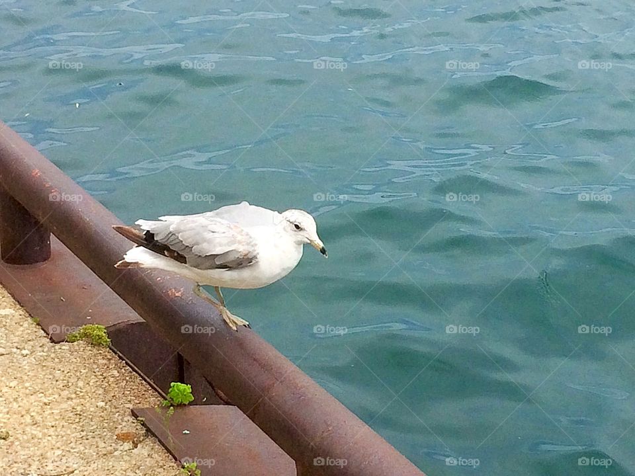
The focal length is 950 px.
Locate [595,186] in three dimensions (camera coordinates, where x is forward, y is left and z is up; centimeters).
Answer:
(742, -216, 40)

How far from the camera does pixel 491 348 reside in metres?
5.71

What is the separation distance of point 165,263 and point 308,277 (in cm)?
352

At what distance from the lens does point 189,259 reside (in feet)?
9.61

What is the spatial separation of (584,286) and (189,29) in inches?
221

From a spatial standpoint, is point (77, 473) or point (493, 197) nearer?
point (77, 473)

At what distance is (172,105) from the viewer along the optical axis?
8961 millimetres

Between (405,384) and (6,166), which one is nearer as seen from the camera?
(6,166)

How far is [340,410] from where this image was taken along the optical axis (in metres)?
2.54

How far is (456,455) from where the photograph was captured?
4906mm

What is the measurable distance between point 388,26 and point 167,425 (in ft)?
24.3

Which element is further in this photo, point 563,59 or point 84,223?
point 563,59

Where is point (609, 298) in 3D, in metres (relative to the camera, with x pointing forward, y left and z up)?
(6.21, -1.90, -0.39)

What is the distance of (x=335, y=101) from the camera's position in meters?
8.66

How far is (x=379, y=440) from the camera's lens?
2416mm

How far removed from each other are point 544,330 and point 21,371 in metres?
3.42

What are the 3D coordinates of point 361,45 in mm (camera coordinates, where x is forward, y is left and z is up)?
(9633, -444, 1947)

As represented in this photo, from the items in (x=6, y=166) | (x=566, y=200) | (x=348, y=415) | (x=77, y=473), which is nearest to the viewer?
(x=348, y=415)

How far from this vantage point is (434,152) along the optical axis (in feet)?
26.0

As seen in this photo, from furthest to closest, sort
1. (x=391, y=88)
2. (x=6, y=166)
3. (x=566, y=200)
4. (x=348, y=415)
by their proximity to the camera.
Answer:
(x=391, y=88) > (x=566, y=200) > (x=6, y=166) > (x=348, y=415)

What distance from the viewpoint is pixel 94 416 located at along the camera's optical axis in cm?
333

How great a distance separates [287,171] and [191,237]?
4.80 metres

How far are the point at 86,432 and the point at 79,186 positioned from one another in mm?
965
